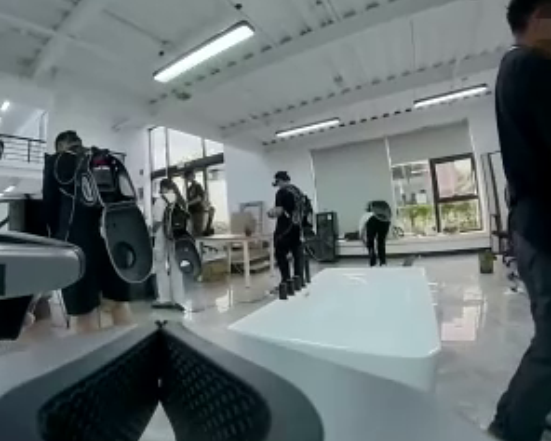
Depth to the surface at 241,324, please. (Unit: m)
1.10
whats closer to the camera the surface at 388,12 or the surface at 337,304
surface at 337,304
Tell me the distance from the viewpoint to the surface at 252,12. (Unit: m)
2.26
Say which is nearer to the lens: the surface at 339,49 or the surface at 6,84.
surface at 6,84
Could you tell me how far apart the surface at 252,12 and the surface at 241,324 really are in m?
2.58
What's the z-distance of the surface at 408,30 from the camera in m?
2.86
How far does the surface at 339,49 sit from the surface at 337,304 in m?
2.96
